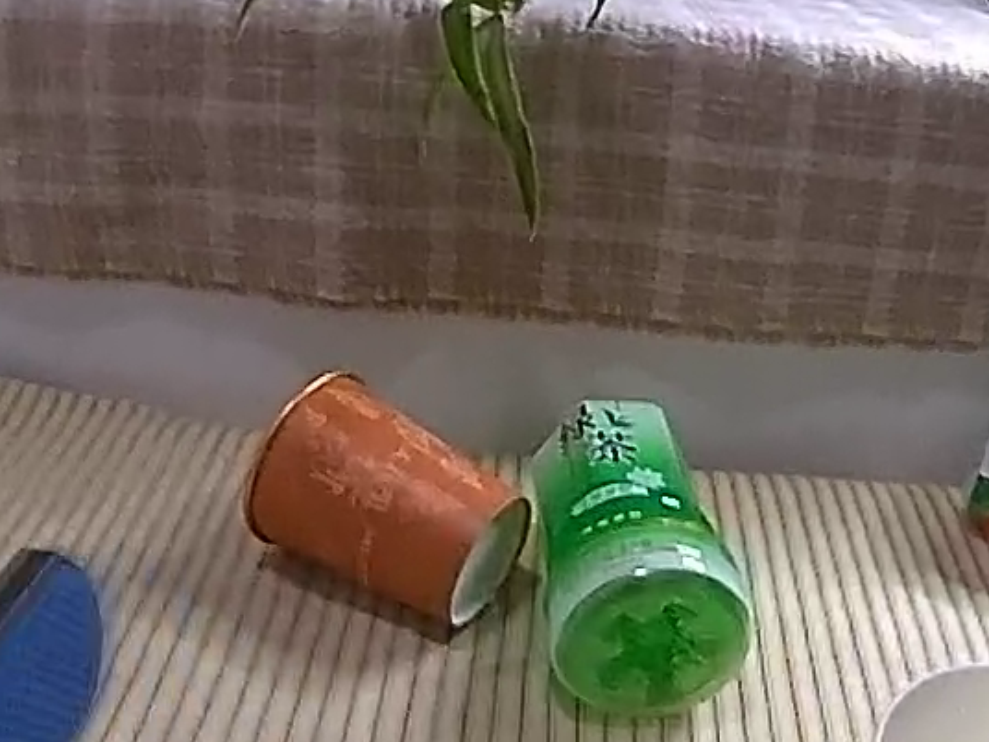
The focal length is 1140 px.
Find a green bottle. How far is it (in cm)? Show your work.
Position in the image: (646, 591)
Edge pixels: (545, 569), (724, 545)
Span in the image = √((724 − 545)² + (569 − 545)²) = 181 px
Real span ≈ 5.8 cm
Depth = focal length × real span ÷ span in the image = 1140 × 5.8 ÷ 181 = 36.5 cm
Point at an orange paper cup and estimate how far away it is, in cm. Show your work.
Position in the image: (358, 491)
Edge pixels: (338, 575), (434, 437)
Span in the image = √((434 − 338)² + (575 − 437)²) = 168 px
Real span ≈ 6.0 cm
Depth = focal length × real span ÷ span in the image = 1140 × 6.0 ÷ 168 = 40.7 cm
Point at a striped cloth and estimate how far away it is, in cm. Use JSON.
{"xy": [871, 157], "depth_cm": 46.8}
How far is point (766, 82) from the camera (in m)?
0.455
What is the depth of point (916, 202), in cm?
47.7
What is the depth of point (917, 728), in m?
0.254
